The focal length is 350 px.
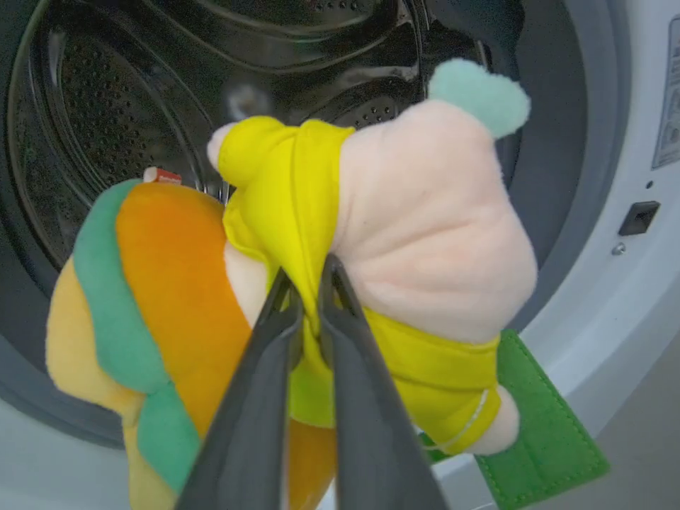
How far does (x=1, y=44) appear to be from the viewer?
5.10 inches

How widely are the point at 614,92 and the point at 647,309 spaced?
164mm

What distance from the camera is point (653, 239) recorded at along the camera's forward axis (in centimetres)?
22.4

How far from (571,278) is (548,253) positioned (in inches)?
1.49

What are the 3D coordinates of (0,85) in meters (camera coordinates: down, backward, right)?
(-0.080, -0.143, -0.159)

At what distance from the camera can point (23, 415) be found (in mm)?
158

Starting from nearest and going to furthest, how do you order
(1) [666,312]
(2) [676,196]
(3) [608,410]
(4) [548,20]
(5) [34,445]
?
(4) [548,20], (5) [34,445], (2) [676,196], (1) [666,312], (3) [608,410]

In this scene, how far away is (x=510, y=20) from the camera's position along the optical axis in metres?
0.151

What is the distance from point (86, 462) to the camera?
184 millimetres

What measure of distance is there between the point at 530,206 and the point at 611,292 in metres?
0.100

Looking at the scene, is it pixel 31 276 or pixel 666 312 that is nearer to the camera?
pixel 31 276

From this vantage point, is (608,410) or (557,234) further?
(608,410)

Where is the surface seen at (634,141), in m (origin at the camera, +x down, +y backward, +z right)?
(-0.058, -0.178, 0.150)

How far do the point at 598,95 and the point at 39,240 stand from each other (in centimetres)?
30.2

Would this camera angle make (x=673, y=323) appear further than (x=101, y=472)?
Yes

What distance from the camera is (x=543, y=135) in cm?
18.0

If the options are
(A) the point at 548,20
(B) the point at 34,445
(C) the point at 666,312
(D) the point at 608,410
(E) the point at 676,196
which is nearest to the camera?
(A) the point at 548,20

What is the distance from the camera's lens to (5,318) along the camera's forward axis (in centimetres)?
15.5

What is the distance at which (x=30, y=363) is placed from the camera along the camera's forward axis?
161mm

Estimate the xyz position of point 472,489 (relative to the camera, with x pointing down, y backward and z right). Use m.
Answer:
(0.209, -0.315, 0.118)

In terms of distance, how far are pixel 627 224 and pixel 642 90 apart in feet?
0.265

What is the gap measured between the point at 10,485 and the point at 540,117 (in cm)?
34.5

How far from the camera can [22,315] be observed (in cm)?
16.8
